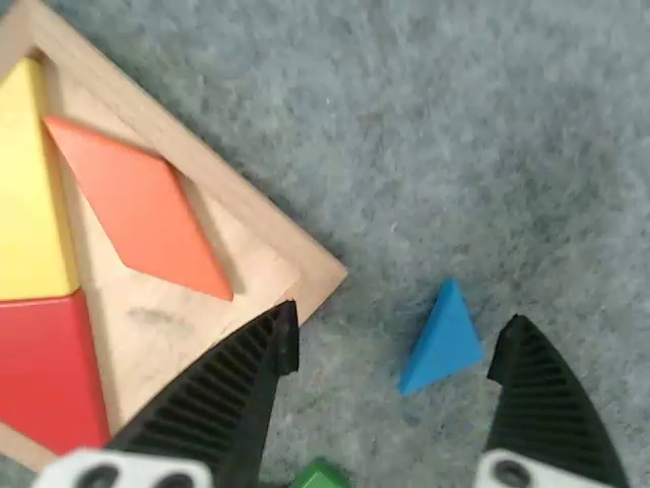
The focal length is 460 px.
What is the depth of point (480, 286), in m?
0.182
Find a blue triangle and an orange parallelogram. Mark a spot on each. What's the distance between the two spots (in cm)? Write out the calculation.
Blue triangle: pixel (442, 341), depth: about 17.1 cm
Orange parallelogram: pixel (143, 208), depth: about 14.8 cm
Gap in the image plane: about 11.2 cm
Depth gap = 17.1 - 14.8 = 2.3 cm
Total distance = sqrt(gap in the image plane^2 + depth gap^2) = sqrt(11.2^2 + 2.3^2) = 11.4 cm
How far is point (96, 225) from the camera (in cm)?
14.7
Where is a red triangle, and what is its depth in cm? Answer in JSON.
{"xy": [46, 377], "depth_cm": 15.3}
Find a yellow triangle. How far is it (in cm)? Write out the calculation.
Location: (25, 194)
Edges: (39, 63), (39, 297)
Size in pixels = 297 - 63 = 234 px
Physical size: about 7.1 cm
Distance = focal length * physical size / size in pixels = 460 * 7.1 / 234 = 14.0 cm
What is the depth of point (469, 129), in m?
0.166
